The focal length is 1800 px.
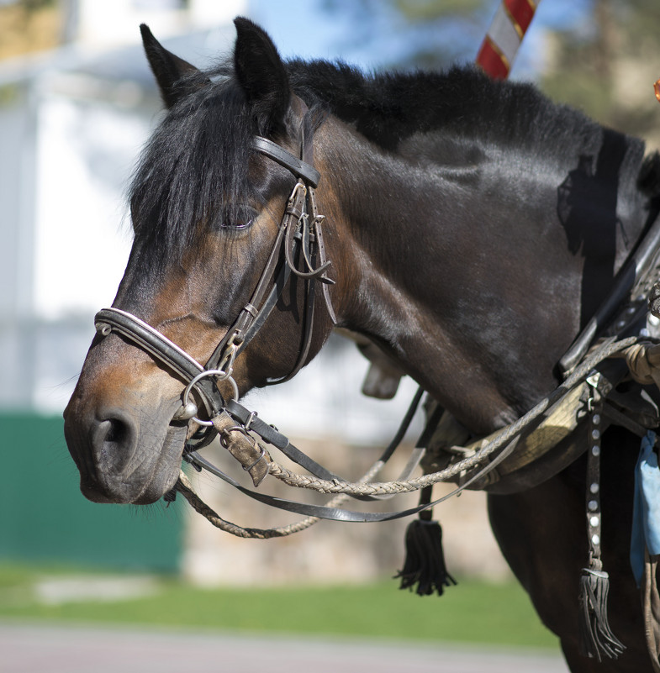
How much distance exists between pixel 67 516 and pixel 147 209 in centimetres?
1897

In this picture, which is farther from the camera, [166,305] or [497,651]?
[497,651]

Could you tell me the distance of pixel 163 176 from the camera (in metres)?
4.23

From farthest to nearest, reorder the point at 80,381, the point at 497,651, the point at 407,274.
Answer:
the point at 497,651, the point at 407,274, the point at 80,381

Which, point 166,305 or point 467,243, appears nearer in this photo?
point 166,305

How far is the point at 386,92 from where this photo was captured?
4871 mm

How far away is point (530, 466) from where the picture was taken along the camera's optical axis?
4.68 m

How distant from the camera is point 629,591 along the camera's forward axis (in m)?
4.58

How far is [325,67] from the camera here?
193 inches

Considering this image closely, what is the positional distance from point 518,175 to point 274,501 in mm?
1159

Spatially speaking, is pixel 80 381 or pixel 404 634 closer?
pixel 80 381

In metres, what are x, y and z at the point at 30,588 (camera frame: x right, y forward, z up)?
(-3.35, 20.12, -2.82)

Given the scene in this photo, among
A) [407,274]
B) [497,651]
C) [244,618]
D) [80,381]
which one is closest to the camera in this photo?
[80,381]

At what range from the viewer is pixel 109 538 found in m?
22.4

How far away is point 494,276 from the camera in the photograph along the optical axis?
485 cm

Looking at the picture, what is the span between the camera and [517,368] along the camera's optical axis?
4836mm

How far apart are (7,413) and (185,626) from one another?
8518 mm

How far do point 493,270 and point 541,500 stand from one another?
2.13ft

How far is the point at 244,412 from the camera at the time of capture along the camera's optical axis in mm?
4230

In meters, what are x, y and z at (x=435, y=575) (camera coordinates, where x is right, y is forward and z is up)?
(0.33, 5.66, -0.75)

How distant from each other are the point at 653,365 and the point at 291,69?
1.30 m

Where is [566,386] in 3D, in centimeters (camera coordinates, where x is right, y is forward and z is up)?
(60, 454, -13)

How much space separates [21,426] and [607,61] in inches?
373
